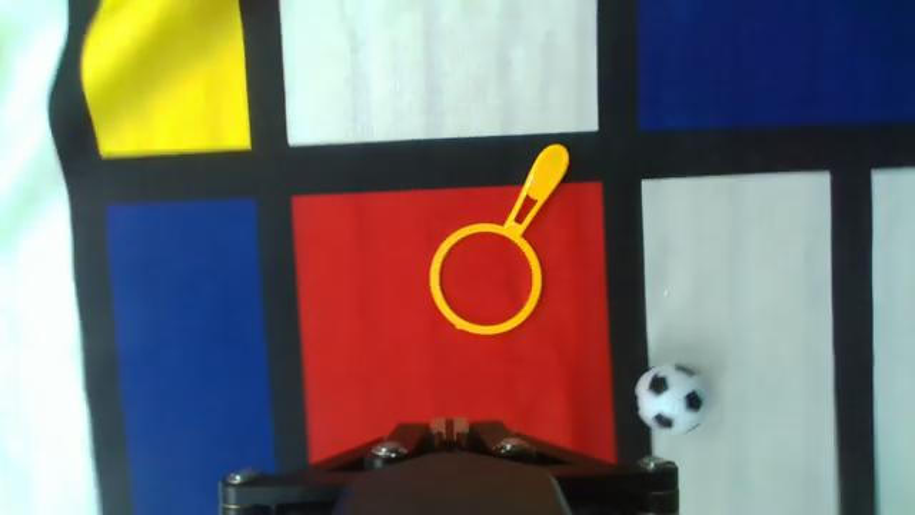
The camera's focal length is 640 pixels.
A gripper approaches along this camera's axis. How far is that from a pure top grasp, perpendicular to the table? About 3°.
